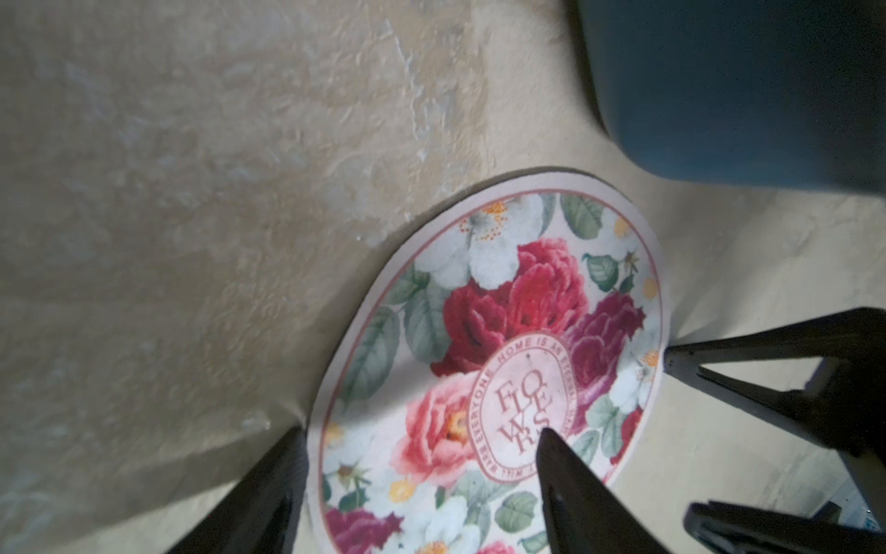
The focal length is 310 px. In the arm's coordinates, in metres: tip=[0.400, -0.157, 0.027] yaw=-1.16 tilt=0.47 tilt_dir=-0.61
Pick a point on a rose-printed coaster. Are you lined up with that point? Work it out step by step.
Rose-printed coaster: at (505, 337)
Spot straight below the gripper: (422, 422)
Gap right in the picture ~ 0.033 m
Gap up in the picture ~ 0.023 m
Picture right, in the arm's axes = (cos(yaw), sin(yaw)) = (cos(-1.16), sin(-1.16)) = (0.399, -0.917)
Picture up, in the arm's axes = (-sin(yaw), cos(yaw)) = (0.917, 0.399)
Move = gap right * picture right + gap up * picture up = 0.033 * (0.399, -0.917) + 0.023 * (0.917, 0.399) = (0.034, -0.021) m
New position = tip + move = (0.400, -0.157) + (0.034, -0.021) = (0.434, -0.178) m
Length of the move = sqrt(0.034**2 + (-0.021)**2) = 0.040 m
Lined up (within 0.02 m)? 0.040 >= 0.02, so no
